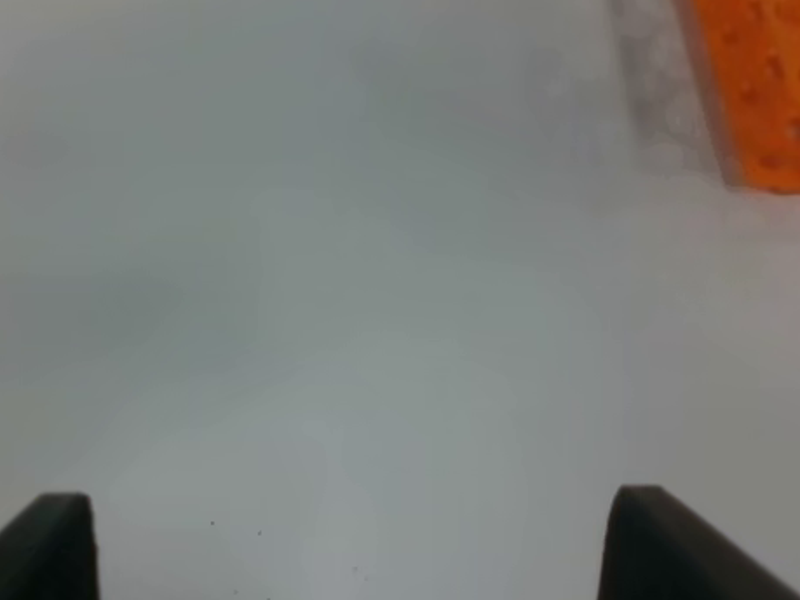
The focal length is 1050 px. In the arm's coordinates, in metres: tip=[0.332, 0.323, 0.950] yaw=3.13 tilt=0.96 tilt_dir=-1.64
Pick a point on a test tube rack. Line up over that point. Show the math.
Test tube rack: at (785, 39)
Going straight down, the gripper lands: below the image
Gap right in the image: about 0.172 m
Gap up in the image: about 0.236 m
Image right, in the arm's axes = (cos(yaw), sin(yaw)) = (cos(3.13), sin(3.13)) = (-1.000, 0.012)
Image up, in the arm's axes = (-sin(yaw), cos(yaw)) = (-0.012, -1.000)
Move = gap right * image right + gap up * image up = 0.172 * (-1.000, 0.012) + 0.236 * (-0.012, -1.000) = (-0.175, -0.234) m
Target = tip + move = (0.332, 0.323) + (-0.175, -0.234) = (0.157, 0.089) m
Length of the move = sqrt((-0.175)^2 + (-0.234)^2) = 0.292 m
Already lined up (within 0.02 m)? 0.292 >= 0.02, so no
